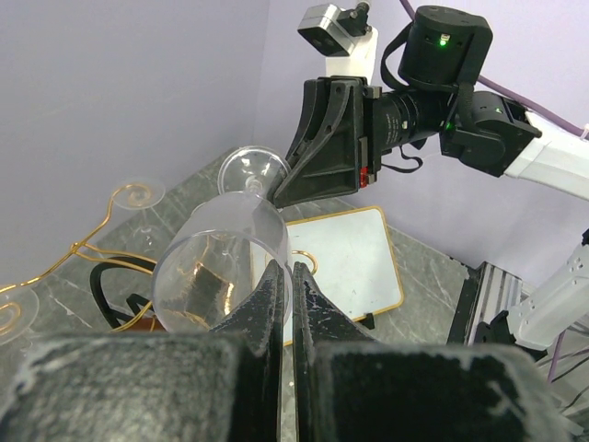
**Question:** As seen in the photo, which lies farther from the camera: point (535,171) or point (113,101)?
**Answer:** point (113,101)

**Question:** In the actual world, point (113,101) is how far from point (437,25), in inches? Leave out the unit.
**Answer:** 20.6

**Question:** the depth at point (437,25), in inches? Leave out the unit.
**Answer:** 12.0

**Question:** depth of point (116,408)
In inches, please. Leave out the unit.
**Answer:** 1.2

**Question:** need distance point (471,96) to point (433,327)
In inches, please. Leave out the unit.
**Answer:** 21.2

**Question:** Distance from point (116,408) to point (535,171), in inches? Leave out the unit.
**Answer:** 17.6

**Question:** distance from camera to point (433,327), in inches? Leave out the unit.
**Answer:** 29.3

**Question:** depth of point (471,96)
In inches, please. Leave out the unit.
**Answer:** 13.4

